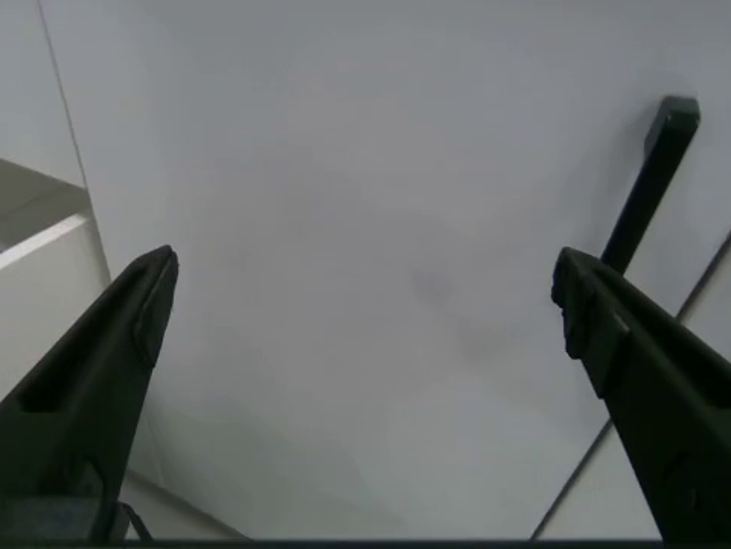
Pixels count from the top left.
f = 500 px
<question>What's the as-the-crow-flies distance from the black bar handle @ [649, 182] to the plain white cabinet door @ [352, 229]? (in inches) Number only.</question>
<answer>5.9</answer>
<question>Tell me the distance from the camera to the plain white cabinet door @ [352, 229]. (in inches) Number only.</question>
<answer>11.5</answer>
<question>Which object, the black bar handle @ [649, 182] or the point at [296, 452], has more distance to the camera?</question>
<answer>point at [296, 452]</answer>
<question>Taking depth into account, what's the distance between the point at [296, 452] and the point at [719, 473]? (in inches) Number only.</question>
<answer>16.5</answer>
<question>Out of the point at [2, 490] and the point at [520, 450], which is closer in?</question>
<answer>point at [2, 490]</answer>
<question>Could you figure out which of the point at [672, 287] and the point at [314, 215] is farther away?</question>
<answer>point at [314, 215]</answer>
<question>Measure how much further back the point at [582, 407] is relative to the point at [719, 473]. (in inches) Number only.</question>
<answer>8.8</answer>
